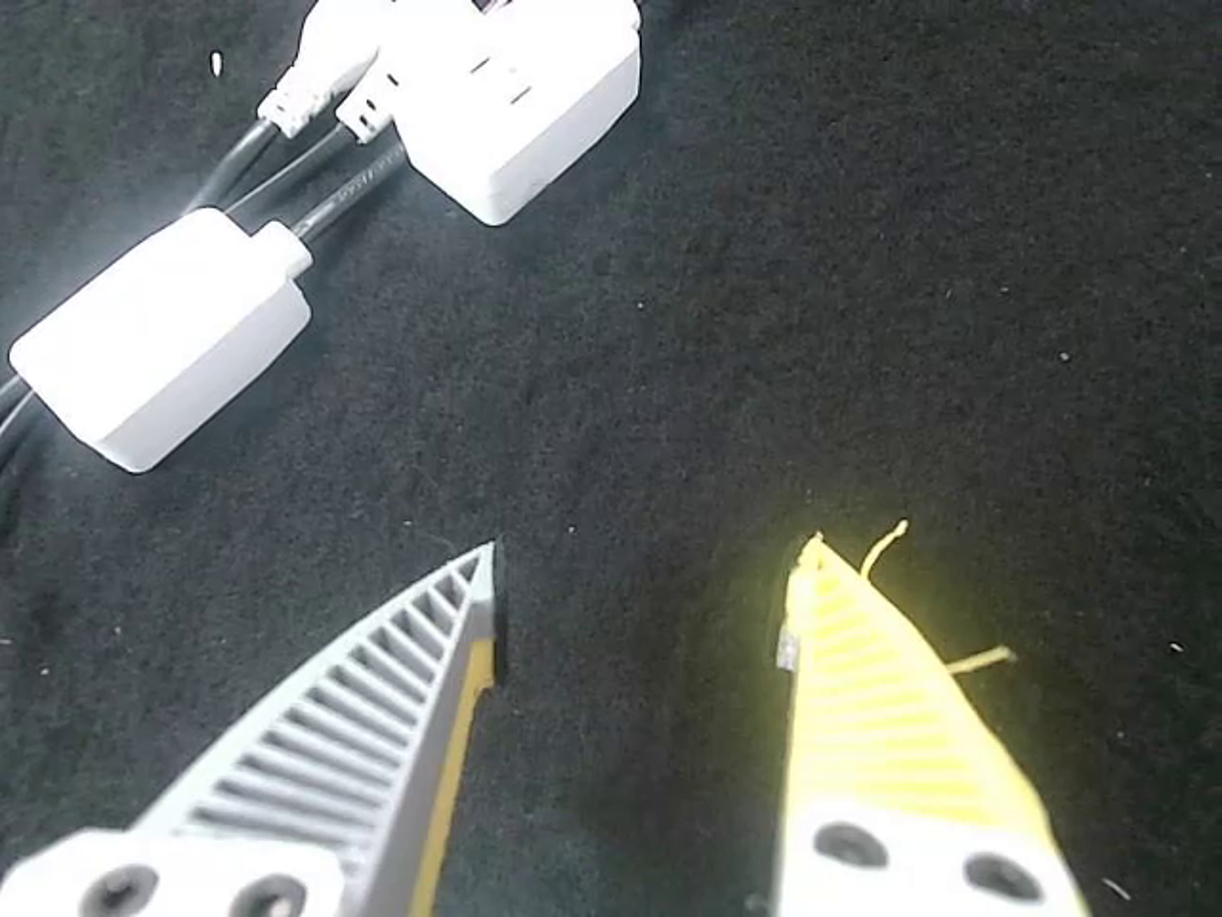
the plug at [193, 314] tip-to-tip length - 5.8 cm
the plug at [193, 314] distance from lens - 16.7 cm
